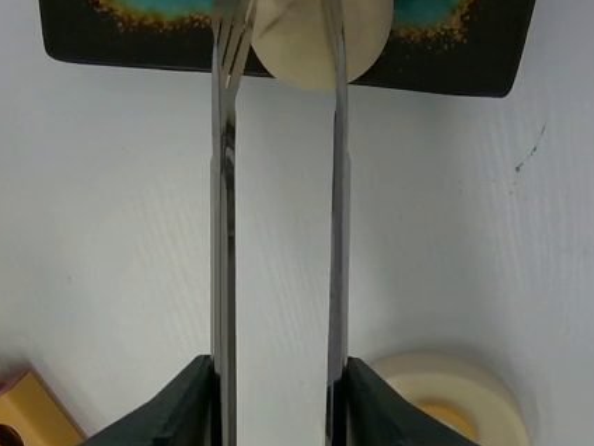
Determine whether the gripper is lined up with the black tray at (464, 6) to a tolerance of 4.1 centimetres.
no
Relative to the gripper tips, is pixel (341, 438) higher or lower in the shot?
lower
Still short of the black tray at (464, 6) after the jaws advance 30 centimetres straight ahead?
no
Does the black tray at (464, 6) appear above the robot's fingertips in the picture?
yes
